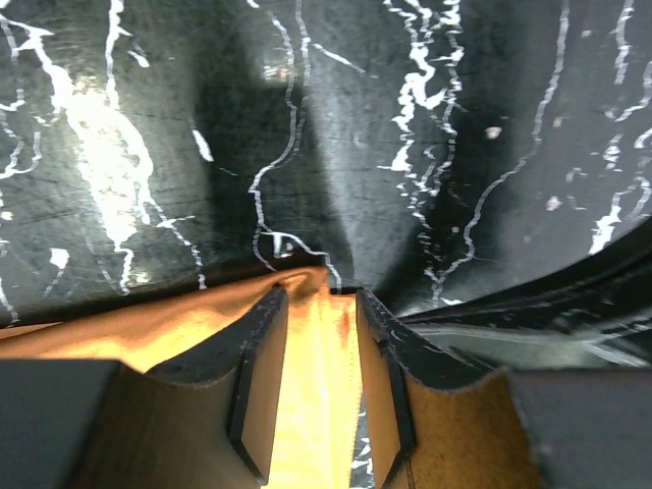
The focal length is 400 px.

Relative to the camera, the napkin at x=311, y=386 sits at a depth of 6.8 in.
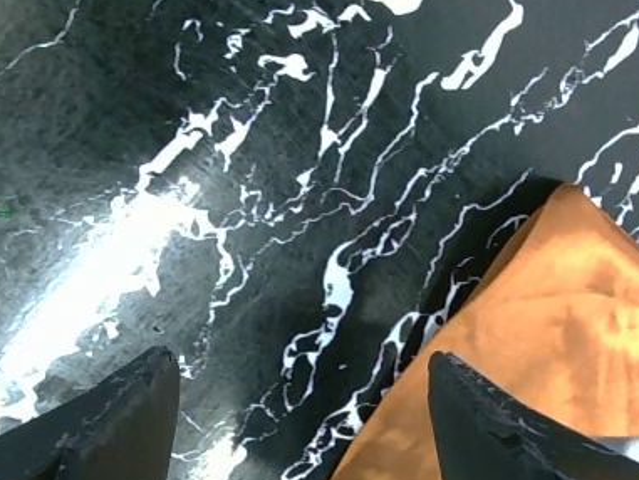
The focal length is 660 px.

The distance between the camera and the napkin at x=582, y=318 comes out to 14.5 in.
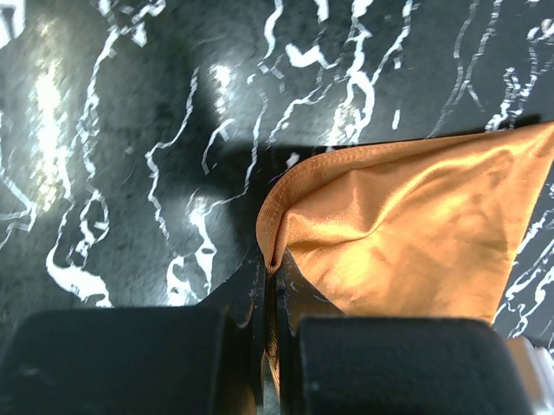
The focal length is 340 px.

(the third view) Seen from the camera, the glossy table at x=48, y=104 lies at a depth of 4.9 in.
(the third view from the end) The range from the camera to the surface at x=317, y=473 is 8.1 in.
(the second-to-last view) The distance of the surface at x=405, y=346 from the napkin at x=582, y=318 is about 4.3 in.
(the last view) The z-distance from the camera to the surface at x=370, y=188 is 6.6 in.
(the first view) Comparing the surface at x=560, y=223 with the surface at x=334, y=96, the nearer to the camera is the surface at x=334, y=96.
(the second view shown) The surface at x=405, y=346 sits 13.3 in from the camera.
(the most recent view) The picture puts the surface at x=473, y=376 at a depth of 1.2 in.
